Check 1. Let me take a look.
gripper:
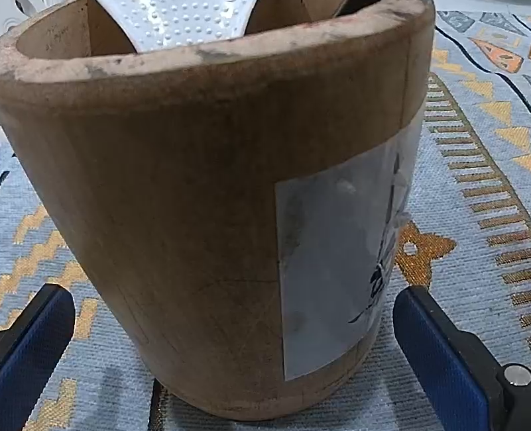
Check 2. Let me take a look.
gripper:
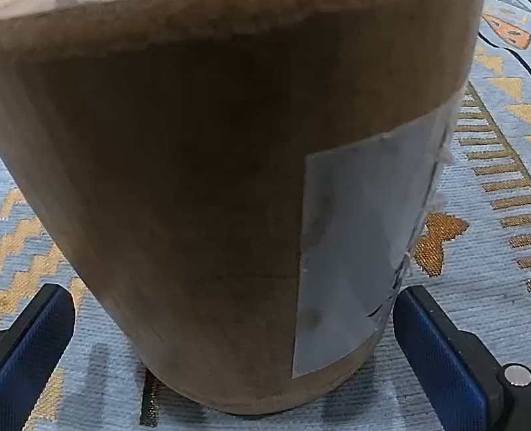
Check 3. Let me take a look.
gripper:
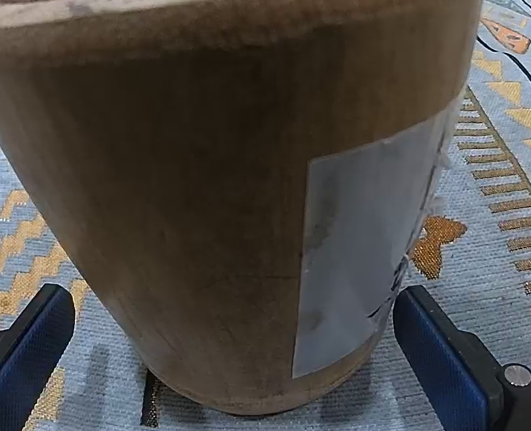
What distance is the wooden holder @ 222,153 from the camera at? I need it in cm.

Around 3.8 centimeters

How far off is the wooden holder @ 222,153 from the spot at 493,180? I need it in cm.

Around 17.8 centimeters

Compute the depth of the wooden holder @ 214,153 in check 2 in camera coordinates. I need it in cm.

Around 3.8 centimeters

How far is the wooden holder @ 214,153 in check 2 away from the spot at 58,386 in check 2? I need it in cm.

Around 12.6 centimeters

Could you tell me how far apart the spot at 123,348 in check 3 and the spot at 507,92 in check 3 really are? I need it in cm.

Around 25.4 centimeters

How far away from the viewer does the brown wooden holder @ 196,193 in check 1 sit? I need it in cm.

Around 5.0 centimeters

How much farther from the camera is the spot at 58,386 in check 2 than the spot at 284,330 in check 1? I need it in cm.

4.1 centimeters

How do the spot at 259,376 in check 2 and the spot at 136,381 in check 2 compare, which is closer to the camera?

The spot at 259,376 in check 2

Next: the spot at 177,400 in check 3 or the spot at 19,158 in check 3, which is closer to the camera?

The spot at 19,158 in check 3

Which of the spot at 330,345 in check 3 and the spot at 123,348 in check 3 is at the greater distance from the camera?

The spot at 123,348 in check 3

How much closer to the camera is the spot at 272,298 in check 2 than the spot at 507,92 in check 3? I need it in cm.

15.6 centimeters

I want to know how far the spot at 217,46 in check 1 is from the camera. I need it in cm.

Around 4.2 centimeters

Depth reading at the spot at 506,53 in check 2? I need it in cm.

Around 24.0 centimeters

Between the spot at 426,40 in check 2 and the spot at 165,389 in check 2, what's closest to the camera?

The spot at 426,40 in check 2

